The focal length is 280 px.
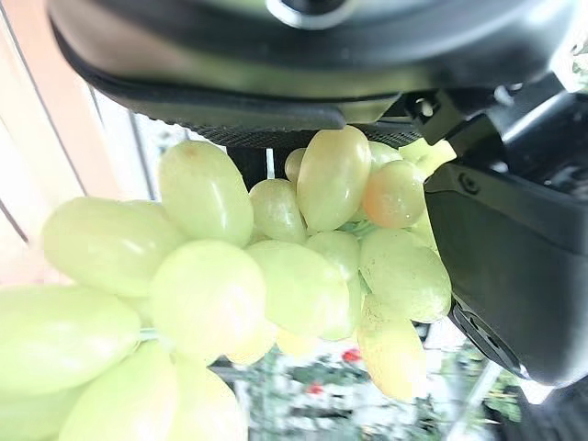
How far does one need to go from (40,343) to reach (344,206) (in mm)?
89

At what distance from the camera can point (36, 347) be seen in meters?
0.061

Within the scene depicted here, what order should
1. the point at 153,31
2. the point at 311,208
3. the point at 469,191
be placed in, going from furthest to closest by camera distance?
the point at 311,208
the point at 469,191
the point at 153,31

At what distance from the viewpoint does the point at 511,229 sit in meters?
0.068

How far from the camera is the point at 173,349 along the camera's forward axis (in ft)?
0.258

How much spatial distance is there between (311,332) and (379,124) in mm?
69

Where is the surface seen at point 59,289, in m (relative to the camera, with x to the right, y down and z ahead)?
(-0.066, 0.016, 0.074)

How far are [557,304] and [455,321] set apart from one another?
45mm

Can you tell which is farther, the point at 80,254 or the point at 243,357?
the point at 243,357

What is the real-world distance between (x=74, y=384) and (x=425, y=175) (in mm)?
122

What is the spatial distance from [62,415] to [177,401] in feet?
0.097

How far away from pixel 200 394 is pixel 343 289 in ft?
0.181

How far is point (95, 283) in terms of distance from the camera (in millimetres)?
77

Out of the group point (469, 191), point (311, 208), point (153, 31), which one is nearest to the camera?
point (153, 31)

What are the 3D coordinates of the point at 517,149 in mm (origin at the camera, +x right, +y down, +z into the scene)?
(48, -18, 64)

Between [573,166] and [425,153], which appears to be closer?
[573,166]

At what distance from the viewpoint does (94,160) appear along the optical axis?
0.469m

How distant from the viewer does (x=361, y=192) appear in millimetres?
98

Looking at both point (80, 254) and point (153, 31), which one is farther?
point (80, 254)

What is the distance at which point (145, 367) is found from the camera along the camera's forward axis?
0.077 meters

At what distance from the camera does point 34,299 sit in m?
0.068

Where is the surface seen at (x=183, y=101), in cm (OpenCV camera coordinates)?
(-2.5, -2.5, 5.5)

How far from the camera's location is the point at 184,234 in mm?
83
